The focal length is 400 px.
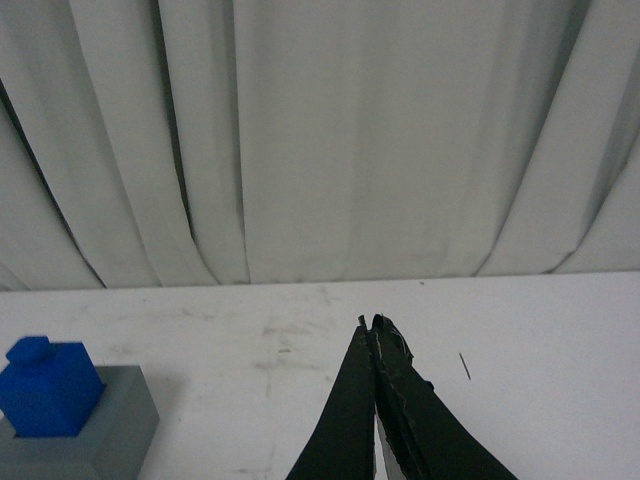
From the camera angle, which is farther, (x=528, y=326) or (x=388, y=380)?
(x=528, y=326)

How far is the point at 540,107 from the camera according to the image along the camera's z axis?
17.54 inches

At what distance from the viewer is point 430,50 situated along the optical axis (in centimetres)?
39.4

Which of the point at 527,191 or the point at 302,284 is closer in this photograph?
the point at 527,191

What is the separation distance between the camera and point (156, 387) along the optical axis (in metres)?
0.436

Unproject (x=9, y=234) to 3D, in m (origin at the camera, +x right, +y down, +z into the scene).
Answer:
(-0.399, -0.013, 0.506)

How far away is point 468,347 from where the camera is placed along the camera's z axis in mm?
485

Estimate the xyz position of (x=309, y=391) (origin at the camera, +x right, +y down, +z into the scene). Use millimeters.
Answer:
(-12, 159, 431)

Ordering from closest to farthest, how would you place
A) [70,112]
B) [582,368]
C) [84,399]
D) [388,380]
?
1. [388,380]
2. [84,399]
3. [70,112]
4. [582,368]

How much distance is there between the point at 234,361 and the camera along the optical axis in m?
0.468

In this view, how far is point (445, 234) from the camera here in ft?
1.785

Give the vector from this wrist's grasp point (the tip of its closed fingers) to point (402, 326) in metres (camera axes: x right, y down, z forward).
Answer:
(0.099, 0.084, 0.417)

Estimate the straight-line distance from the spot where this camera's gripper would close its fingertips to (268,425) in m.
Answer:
0.340

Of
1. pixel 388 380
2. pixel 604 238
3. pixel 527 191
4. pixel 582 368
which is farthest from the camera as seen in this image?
pixel 604 238

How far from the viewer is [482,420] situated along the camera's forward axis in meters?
0.400

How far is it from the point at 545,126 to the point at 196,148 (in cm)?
38.9

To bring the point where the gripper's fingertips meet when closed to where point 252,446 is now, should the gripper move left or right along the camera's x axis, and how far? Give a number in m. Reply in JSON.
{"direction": "left", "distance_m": 0.072}

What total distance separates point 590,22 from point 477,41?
10.4 cm

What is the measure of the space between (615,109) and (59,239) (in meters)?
0.688

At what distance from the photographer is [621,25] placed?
1.248 ft

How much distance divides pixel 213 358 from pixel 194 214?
0.576ft

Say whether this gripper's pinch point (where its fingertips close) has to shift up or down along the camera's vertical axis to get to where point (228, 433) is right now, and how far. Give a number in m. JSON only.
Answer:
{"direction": "down", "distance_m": 0.162}

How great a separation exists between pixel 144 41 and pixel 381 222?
1.085 feet

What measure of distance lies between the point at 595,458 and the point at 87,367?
0.452 metres

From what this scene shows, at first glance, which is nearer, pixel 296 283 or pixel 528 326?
pixel 528 326

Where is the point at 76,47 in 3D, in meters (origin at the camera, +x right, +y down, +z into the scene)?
(-0.239, -0.193, 0.386)

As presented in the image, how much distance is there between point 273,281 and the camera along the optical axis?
0.586m
